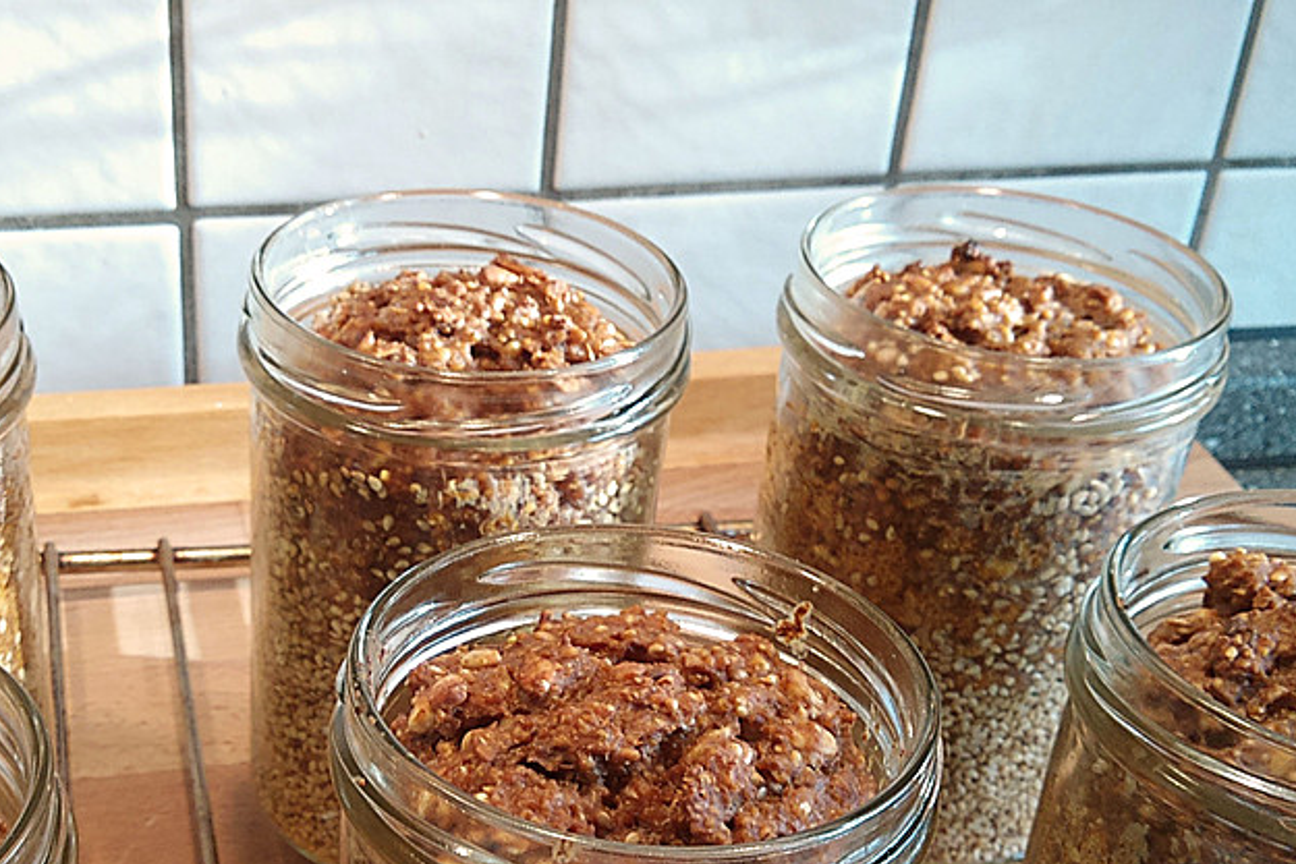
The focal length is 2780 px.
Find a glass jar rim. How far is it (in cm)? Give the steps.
Pixel: (614, 852)
Edge pixels: (341, 690), (938, 753)
Apparent span = √((938 − 341)² + (753 − 690)²) = 600 px
Actual span ≈ 10.7 cm
Depth = focal length × actual span / apparent span = 2780 × 10.7 / 600 = 49.6 cm
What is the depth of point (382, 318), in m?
0.626
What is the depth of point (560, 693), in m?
0.517
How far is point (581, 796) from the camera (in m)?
0.493
